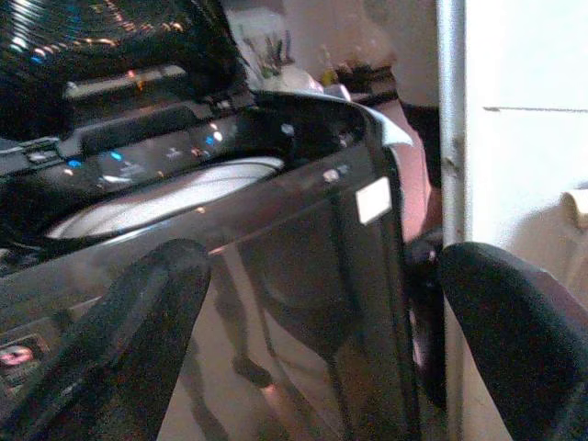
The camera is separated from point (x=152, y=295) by 7.1 centimeters.
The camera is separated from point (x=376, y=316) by 59.3 centimeters.
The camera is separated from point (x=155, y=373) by 7.2 centimeters.
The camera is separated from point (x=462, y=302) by 9.3 centimeters.
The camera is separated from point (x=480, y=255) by 8.6 centimeters.
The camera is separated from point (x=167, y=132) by 71.0 centimeters.
